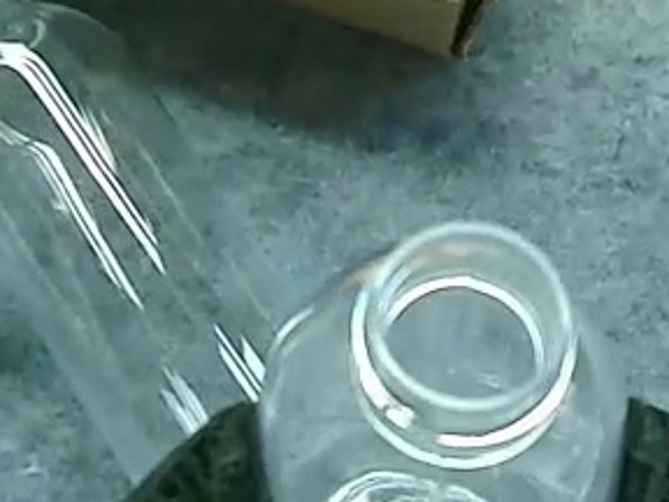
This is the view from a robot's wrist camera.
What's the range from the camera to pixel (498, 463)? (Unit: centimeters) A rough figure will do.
12
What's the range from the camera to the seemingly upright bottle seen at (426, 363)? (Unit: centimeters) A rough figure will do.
12
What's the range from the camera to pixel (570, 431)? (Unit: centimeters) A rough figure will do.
12
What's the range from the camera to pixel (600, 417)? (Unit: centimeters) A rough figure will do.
12
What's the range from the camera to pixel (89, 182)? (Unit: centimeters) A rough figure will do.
22
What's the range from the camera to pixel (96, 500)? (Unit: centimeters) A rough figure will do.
22
